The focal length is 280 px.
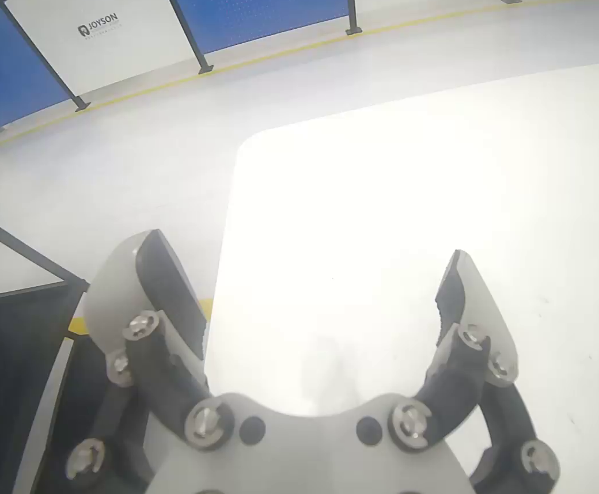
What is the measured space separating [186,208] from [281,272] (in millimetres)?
1407

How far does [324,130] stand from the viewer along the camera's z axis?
42.1 cm

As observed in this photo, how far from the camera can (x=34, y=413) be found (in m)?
0.589

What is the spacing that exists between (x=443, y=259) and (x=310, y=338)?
14.6cm

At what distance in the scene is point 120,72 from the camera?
2725 mm

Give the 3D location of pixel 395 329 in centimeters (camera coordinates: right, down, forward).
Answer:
(8.2, 7.1, 23.3)

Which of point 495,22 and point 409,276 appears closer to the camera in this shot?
point 409,276

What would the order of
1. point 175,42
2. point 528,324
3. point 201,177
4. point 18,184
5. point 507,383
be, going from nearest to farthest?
point 507,383, point 528,324, point 201,177, point 18,184, point 175,42

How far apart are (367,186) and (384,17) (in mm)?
3041

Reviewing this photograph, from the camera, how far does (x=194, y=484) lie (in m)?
0.052

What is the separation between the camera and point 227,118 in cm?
205.8

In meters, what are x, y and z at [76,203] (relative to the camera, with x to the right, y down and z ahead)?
(-1.498, -0.290, 1.862)

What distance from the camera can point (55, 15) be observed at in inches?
89.51

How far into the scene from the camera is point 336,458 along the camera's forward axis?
54 mm

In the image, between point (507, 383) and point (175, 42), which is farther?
point (175, 42)

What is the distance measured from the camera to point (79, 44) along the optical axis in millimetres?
2493

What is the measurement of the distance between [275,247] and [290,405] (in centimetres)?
16.0

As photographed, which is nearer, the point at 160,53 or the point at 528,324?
the point at 528,324

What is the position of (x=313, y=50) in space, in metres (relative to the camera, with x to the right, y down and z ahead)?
(0.126, -1.807, 2.442)

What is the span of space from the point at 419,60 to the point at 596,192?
7.123 feet

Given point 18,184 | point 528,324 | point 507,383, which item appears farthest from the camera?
point 18,184

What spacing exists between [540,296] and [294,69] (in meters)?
2.619

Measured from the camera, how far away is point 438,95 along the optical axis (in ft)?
1.311
